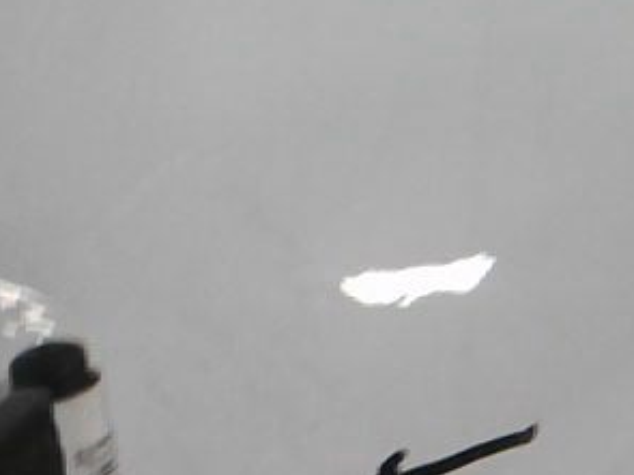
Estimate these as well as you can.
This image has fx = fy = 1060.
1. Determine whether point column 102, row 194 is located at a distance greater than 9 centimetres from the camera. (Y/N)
Y.
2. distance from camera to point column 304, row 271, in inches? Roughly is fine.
9 inches.
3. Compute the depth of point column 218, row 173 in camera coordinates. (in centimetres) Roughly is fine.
22 centimetres.
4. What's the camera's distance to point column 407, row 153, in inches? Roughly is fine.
10 inches.
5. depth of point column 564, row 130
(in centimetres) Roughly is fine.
28 centimetres.
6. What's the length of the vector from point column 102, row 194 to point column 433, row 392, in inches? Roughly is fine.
4 inches.
